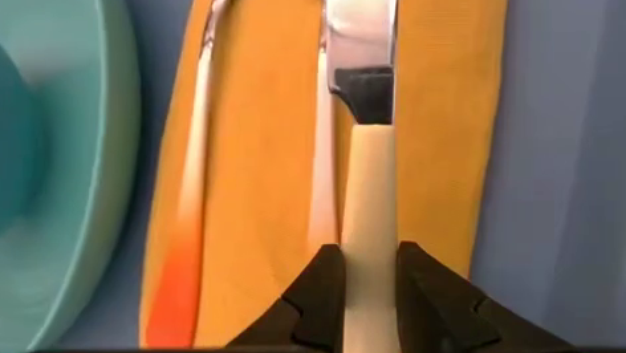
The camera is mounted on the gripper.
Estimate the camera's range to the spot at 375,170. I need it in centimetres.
Depth: 11.4 centimetres.
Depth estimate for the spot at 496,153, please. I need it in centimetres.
I'd estimate 12.2 centimetres.
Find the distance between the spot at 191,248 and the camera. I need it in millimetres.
158 millimetres or so.
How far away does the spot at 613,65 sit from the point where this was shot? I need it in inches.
Around 4.3 inches.
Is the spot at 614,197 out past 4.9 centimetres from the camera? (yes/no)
Yes.
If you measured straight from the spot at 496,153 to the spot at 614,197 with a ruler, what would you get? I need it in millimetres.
Close to 31 millimetres.
